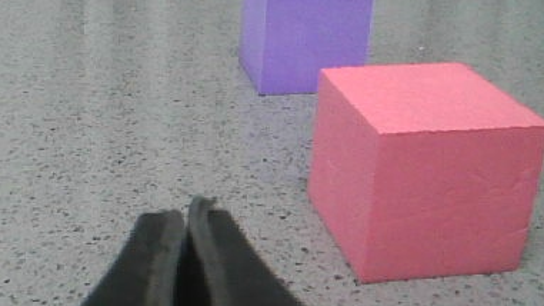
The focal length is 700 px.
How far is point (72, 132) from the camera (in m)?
0.353
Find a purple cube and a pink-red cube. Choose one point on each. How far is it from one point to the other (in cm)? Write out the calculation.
Purple cube: at (304, 29), depth ≈ 38.6 cm
Pink-red cube: at (423, 169), depth ≈ 23.1 cm
Gap across the image ≈ 6.1 cm
Depth gap = 38.6 - 23.1 = 15.5 cm
Total distance = √(gap across the image² + depth gap²) = √(6.1² + 15.5²) = 16.7 cm
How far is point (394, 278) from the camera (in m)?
0.247
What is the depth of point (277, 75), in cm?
39.5
